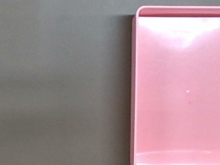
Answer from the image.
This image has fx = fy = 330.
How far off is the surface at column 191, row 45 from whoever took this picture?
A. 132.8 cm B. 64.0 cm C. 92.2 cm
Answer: B
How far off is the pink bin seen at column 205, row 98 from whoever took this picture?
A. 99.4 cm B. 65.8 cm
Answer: B
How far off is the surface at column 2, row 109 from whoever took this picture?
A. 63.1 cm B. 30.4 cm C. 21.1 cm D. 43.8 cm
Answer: A
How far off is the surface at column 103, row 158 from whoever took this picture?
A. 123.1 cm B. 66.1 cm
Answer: B
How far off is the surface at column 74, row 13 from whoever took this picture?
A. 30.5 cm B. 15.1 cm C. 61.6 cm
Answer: C
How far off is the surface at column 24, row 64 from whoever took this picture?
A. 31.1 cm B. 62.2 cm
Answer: B
